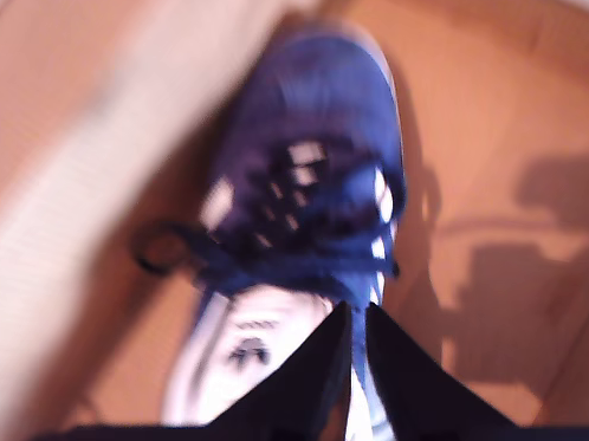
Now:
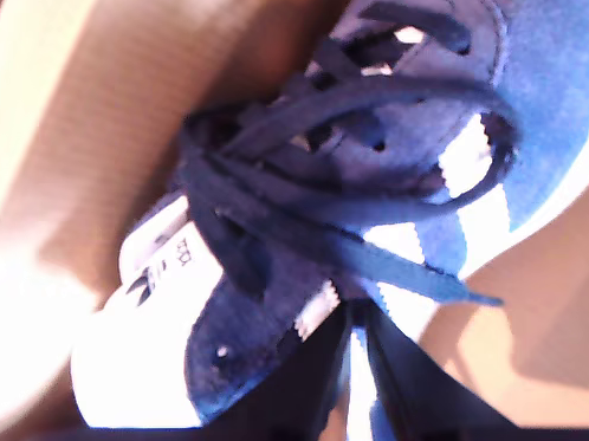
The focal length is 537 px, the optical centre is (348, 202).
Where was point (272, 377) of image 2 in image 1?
on the gripper
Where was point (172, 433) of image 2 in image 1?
on the gripper
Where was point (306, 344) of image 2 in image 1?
on the gripper
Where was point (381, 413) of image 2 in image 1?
on the gripper
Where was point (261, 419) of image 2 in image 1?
on the gripper
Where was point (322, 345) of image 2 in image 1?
on the gripper
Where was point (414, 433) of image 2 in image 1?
on the gripper
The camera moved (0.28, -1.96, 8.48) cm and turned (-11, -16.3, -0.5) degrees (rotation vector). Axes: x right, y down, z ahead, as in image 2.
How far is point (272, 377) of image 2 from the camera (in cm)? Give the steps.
Same point in image 1: it moves with the camera, so can't triangulate
Depth ≈ 9.2 cm
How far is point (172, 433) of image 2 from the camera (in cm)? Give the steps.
Same point in image 1: it moves with the camera, so can't triangulate
Depth ≈ 5.7 cm
